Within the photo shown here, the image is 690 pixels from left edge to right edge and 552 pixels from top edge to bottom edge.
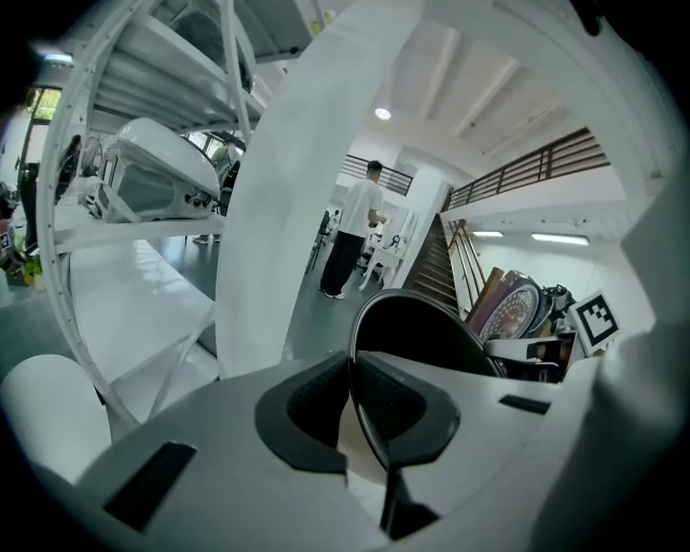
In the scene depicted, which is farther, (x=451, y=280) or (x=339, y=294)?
(x=451, y=280)

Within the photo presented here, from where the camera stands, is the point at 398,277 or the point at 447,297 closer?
the point at 398,277

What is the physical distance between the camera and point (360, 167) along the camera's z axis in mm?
5167

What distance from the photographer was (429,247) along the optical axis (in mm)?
2238

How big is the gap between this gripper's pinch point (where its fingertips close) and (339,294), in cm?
202.2

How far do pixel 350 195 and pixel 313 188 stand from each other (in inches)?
55.75

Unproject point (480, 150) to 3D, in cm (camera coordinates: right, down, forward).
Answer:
(445.0, -420.0, 377.3)

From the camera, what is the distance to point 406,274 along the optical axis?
232.5cm

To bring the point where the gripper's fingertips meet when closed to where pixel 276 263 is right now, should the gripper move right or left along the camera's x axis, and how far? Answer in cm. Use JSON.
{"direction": "left", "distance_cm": 20.9}

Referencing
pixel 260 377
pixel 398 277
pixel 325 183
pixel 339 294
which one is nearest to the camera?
pixel 260 377

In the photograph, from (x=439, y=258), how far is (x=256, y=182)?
4.05m

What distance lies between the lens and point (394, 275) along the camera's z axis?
2.55m

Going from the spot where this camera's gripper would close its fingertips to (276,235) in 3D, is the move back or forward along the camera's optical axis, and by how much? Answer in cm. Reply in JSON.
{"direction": "forward", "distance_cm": 28.4}

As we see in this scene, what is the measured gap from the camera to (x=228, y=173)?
1622 mm

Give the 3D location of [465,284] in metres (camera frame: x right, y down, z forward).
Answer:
(2.398, 0.206, 2.932)

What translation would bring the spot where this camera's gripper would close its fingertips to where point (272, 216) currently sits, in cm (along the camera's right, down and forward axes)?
(-20.5, -20.3, 27.3)

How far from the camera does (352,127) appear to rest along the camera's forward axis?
45.7cm

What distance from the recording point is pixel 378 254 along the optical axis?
2.58 meters

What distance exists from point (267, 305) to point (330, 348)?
97.9cm

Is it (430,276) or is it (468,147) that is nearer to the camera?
(430,276)

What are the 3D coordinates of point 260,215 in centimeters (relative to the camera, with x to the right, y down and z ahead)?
(-23.3, -15.6, 38.5)

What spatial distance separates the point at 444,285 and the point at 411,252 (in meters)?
1.40

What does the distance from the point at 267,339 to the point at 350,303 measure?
5.333 ft

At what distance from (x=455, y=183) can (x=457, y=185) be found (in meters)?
0.11

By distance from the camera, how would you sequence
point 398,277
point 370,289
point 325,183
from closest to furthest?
point 325,183 → point 398,277 → point 370,289

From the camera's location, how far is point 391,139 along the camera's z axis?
463.4cm

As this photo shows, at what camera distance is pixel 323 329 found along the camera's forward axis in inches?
58.41
